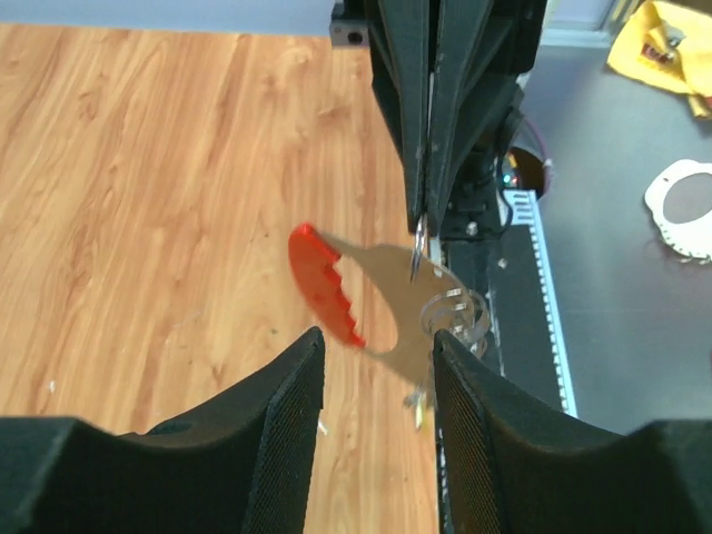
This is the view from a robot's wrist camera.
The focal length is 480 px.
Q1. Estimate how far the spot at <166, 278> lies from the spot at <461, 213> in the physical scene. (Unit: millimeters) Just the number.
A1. 324

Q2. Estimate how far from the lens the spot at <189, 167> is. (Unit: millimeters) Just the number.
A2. 579

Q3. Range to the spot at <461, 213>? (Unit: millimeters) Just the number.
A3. 535

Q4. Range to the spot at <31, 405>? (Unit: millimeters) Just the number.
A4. 440

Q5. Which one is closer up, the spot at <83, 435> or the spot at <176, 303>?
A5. spot at <83, 435>

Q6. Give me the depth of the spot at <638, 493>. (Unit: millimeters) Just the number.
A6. 34

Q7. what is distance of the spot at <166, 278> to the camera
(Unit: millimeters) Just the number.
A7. 505

